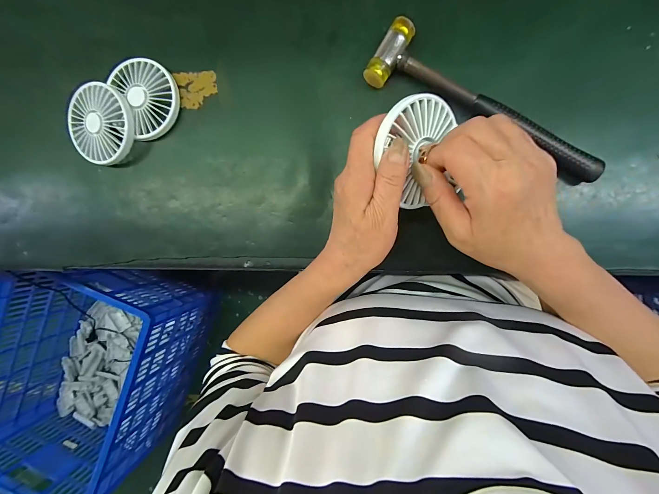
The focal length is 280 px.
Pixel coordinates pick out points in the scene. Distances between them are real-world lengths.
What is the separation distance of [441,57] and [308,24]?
144 mm

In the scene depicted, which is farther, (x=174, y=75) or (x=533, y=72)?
(x=174, y=75)

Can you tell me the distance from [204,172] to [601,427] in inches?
15.38

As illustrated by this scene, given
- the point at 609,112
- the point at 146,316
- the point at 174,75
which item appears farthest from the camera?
the point at 146,316

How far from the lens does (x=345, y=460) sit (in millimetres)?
151

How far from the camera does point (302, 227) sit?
0.311m

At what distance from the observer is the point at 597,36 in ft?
0.873

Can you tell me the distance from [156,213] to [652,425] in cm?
45.5

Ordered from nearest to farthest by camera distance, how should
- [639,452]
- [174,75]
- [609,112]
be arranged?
1. [639,452]
2. [609,112]
3. [174,75]

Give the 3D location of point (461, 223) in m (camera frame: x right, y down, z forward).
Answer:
(0.095, -0.017, 0.202)

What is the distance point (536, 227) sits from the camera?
0.611 ft

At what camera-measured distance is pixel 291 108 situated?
299 mm

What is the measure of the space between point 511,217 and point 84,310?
128.1cm

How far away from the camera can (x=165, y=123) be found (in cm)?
32.1

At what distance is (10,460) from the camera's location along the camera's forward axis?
80.4 cm

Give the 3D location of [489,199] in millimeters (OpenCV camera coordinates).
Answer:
(101, -30, 177)

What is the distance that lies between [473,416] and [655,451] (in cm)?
9.0

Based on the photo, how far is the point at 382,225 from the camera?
203 millimetres

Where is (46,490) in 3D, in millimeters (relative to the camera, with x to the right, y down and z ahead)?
(-757, 651, 751)

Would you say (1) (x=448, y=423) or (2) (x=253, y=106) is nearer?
(1) (x=448, y=423)

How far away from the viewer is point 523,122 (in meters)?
0.264

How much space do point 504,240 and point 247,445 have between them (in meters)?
0.213
